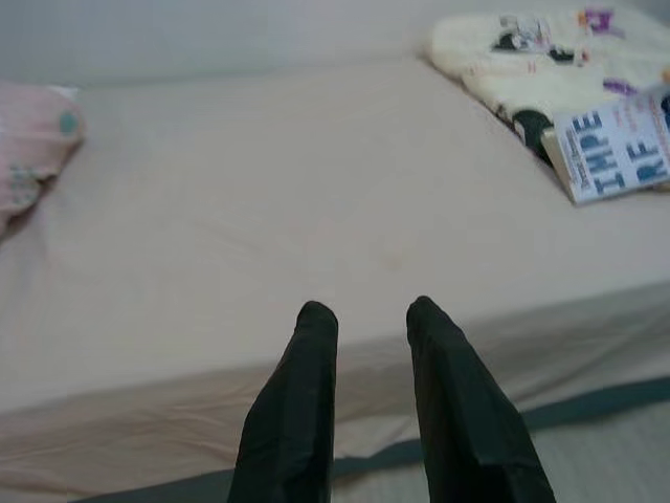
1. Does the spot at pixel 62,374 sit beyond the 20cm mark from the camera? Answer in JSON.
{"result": true}
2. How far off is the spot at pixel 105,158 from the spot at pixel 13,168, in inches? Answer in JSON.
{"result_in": 6.9}
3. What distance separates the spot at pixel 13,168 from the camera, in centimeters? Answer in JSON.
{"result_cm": 63.1}
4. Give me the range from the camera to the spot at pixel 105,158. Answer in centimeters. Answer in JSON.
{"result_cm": 79.2}
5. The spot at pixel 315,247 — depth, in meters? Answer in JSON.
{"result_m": 0.586}
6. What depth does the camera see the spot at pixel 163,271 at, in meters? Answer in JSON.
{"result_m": 0.573}
